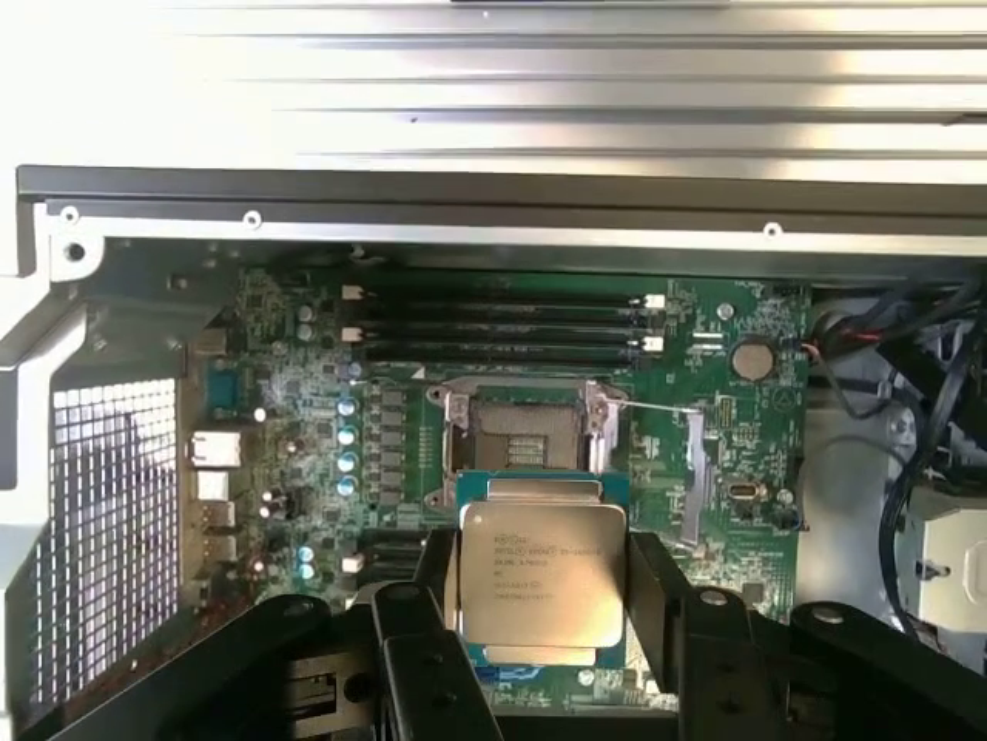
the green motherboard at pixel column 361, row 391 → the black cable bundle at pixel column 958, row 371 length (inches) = 11
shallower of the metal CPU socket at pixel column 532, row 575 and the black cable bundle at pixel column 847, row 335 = metal CPU socket
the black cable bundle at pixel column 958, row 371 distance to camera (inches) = 11
